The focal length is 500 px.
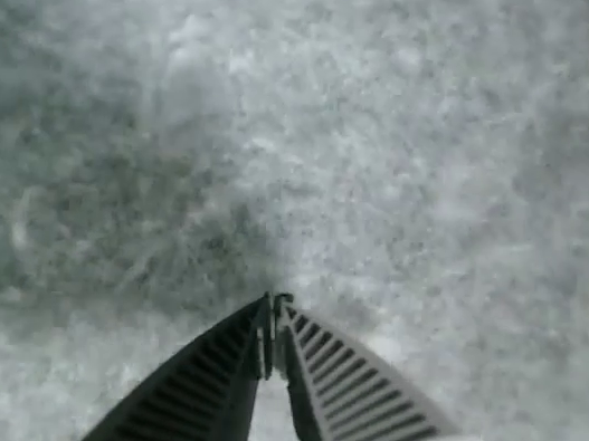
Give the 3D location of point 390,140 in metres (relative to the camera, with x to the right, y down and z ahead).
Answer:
(0.025, -0.021, 0.129)

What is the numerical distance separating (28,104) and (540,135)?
0.128 meters

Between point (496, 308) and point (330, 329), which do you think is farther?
point (496, 308)

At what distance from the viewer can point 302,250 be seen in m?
0.129

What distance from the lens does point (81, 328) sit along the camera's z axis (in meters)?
0.126

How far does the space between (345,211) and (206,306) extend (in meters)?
0.043

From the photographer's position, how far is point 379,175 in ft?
0.425

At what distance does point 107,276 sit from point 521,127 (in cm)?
11.2

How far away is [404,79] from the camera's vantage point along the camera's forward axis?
129mm

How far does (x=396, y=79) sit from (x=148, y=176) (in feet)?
0.219

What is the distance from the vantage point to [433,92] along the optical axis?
0.424ft

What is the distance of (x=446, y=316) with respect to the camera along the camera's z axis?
13.2 cm

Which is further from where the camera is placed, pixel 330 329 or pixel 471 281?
pixel 471 281

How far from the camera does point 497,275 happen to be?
13.3 centimetres

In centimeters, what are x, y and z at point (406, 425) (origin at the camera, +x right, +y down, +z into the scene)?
(1.9, 3.4, 8.3)

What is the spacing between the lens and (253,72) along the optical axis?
0.413ft

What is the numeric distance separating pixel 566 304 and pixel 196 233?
0.327 feet

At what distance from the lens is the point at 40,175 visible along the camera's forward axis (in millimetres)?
124

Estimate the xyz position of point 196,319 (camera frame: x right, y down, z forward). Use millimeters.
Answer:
(-25, 25, 128)

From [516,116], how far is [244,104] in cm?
7.0
